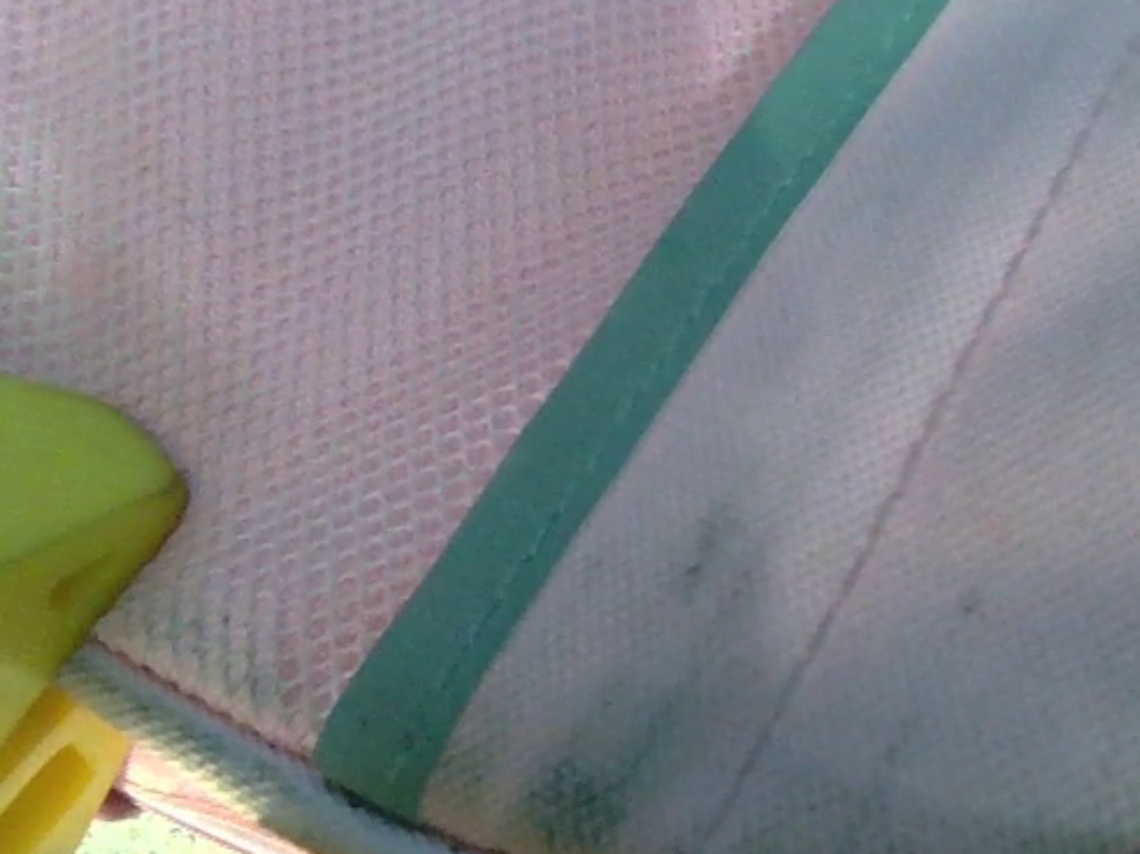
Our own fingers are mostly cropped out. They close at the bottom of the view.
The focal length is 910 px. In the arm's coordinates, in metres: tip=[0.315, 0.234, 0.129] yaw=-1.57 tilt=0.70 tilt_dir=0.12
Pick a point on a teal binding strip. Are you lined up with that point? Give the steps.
Teal binding strip: at (379, 746)
Where the gripper would land, going straight down: (657, 831)
Gap right in the picture: about -0.017 m
Gap up in the picture: about 0.009 m
Picture right, in the arm's axes = (cos(yaw), sin(yaw)) = (cos(-1.57), sin(-1.57)) = (0.001, -1.000)
Picture up, in the arm's axes = (-sin(yaw), cos(yaw)) = (1.000, 0.001)
Move = gap right * picture right + gap up * picture up = -0.017 * (0.001, -1.000) + 0.009 * (1.000, 0.001) = (0.009, 0.017) m
New position = tip + move = (0.315, 0.234) + (0.009, 0.017) = (0.324, 0.251) m
Length of the move = sqrt(0.009^2 + 0.017^2) = 0.019 m
Lined up (within 0.02 m)? 0.019 < 0.02, so yes
